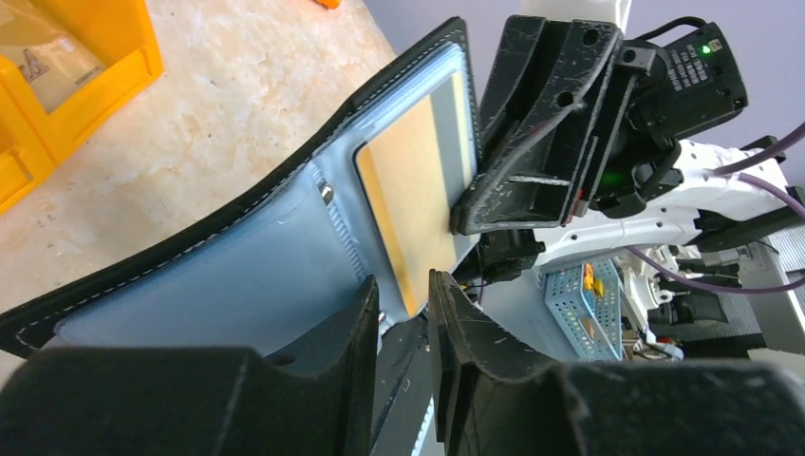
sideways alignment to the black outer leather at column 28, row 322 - left 0.077 m
